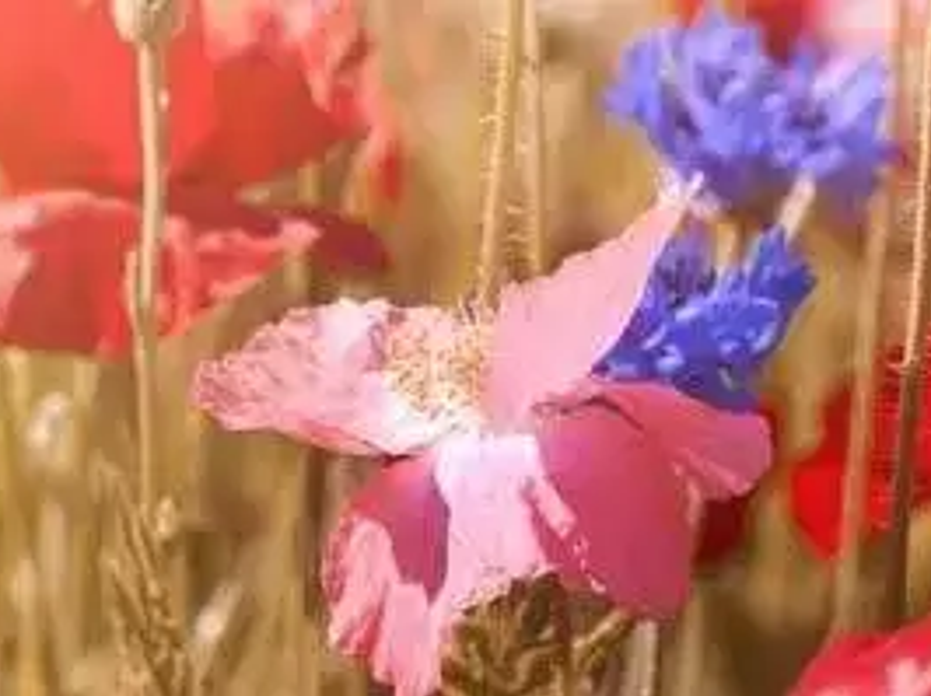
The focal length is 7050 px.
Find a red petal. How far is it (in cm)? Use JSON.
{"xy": [61, 267], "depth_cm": 74.8}
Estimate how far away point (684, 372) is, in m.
0.675
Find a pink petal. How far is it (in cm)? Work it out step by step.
Pixel: (327, 379)
Opposite edges: (190, 386), (463, 407)
Apparent size = sqrt((463 - 190)**2 + (407 - 386)**2) = 274 px
Real size ~ 2.6 cm
Depth = focal length * real size / apparent size = 7050 * 2.6 / 274 = 66.9 cm
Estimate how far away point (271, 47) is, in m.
0.756
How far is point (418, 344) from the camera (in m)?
0.675
